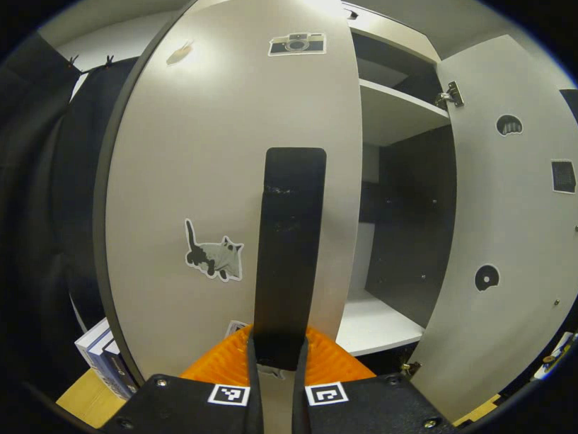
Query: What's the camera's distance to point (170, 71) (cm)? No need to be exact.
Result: 12 centimeters
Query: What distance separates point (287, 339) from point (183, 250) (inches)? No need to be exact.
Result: 3 inches
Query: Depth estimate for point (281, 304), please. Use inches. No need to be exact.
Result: 4 inches
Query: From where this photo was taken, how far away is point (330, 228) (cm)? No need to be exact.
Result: 12 centimeters
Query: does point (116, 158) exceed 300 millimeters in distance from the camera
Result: No
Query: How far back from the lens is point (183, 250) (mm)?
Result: 116 millimeters
